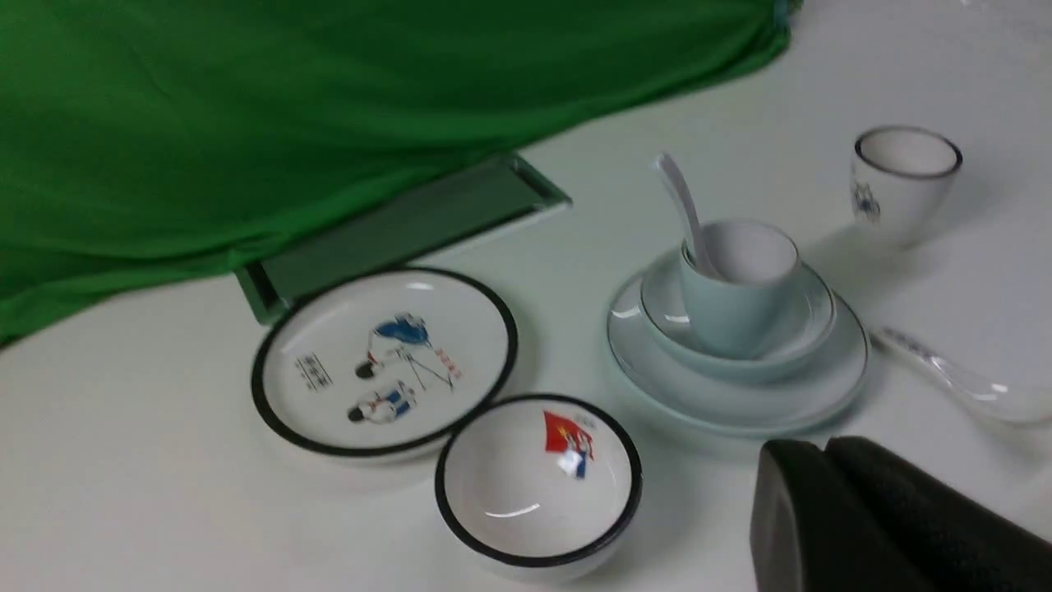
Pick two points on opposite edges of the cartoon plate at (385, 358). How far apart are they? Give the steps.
Physical span ≈ 18.9 cm
Edge pixels: (255, 401), (516, 333)
Apparent span = √((516 - 255)² + (401 - 333)²) = 270 px
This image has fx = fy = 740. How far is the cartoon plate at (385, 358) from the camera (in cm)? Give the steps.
Depth = focal length × physical span / apparent span = 740 × 18.9 / 270 = 51.8 cm
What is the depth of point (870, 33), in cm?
96.4
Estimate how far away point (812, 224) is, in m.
0.664
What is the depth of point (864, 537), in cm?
9.0
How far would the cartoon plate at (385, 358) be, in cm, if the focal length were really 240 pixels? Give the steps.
Depth = focal length × physical span / apparent span = 240 × 18.9 / 270 = 16.8 cm
